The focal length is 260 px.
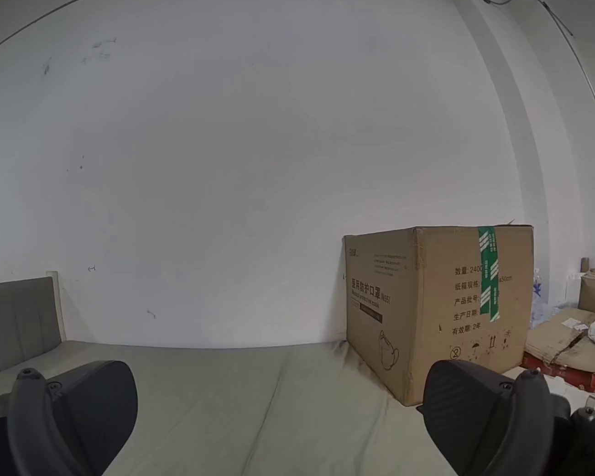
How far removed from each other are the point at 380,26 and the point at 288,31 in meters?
0.65

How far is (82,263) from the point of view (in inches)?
40.00

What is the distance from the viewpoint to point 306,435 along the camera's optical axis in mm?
504

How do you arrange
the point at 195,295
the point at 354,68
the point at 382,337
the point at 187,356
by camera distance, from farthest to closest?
the point at 354,68
the point at 195,295
the point at 187,356
the point at 382,337

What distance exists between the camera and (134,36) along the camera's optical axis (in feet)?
3.59

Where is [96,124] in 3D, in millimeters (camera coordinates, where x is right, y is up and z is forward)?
(-1091, 638, 1050)

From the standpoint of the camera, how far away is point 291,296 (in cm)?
116.8

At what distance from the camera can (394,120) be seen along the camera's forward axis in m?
1.28

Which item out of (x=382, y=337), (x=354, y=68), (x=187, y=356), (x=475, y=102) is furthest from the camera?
(x=475, y=102)

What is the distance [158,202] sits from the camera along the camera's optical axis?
1.09 meters

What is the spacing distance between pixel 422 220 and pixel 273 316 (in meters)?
0.91

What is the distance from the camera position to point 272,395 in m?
0.69

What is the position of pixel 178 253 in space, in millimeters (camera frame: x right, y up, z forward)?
(-543, -68, 1101)

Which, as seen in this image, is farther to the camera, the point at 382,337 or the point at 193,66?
the point at 193,66

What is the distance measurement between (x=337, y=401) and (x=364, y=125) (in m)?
1.24

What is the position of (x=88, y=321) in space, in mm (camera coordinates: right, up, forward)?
(-1075, -434, 1002)

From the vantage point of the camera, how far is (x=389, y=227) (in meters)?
1.25

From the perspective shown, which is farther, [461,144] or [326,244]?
[461,144]

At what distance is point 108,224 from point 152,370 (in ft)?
2.42

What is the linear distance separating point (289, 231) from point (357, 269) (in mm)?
352

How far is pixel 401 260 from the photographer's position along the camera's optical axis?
0.69 m

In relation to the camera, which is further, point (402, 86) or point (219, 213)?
point (402, 86)

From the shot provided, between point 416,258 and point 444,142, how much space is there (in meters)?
1.10
